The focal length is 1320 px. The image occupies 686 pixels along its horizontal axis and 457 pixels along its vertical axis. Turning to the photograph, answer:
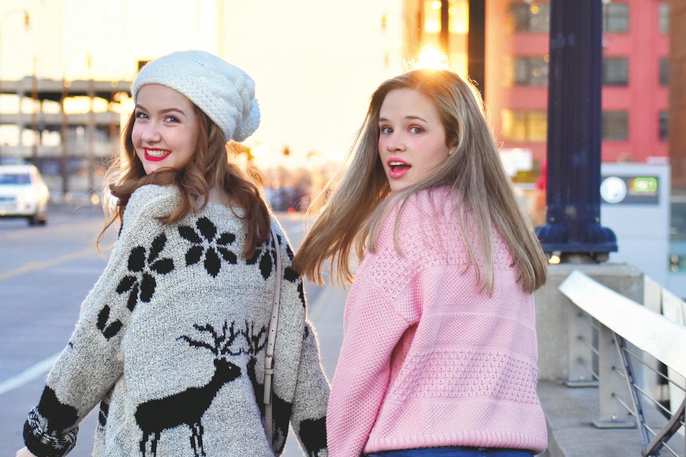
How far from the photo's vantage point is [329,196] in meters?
3.25

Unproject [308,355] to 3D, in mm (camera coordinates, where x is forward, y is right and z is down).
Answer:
(3231, -84, 311)

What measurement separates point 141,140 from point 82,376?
56 centimetres

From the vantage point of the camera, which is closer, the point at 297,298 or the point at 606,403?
the point at 297,298

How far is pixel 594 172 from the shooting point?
7.11 meters

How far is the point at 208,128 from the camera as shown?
10.3 ft

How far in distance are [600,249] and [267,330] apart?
4.19 meters

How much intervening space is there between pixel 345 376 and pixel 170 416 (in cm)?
39

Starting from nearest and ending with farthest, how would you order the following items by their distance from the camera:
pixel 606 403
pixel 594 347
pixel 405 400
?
pixel 405 400
pixel 606 403
pixel 594 347

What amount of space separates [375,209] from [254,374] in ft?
1.65

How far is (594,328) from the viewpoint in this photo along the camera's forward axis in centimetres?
653

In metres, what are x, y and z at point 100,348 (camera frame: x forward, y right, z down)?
(2.95, -0.54, 0.27)

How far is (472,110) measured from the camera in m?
3.03

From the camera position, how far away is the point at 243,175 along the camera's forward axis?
3197 mm

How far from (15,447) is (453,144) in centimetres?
624

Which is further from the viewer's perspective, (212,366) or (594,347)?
(594,347)

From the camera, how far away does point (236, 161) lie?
3224 mm

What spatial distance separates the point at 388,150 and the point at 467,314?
1.54 ft

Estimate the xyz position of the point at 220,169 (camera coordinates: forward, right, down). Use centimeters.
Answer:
(309, -28, -14)

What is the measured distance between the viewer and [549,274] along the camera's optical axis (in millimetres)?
6837

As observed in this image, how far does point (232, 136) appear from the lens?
320 cm

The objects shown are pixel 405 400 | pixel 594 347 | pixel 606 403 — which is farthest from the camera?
pixel 594 347
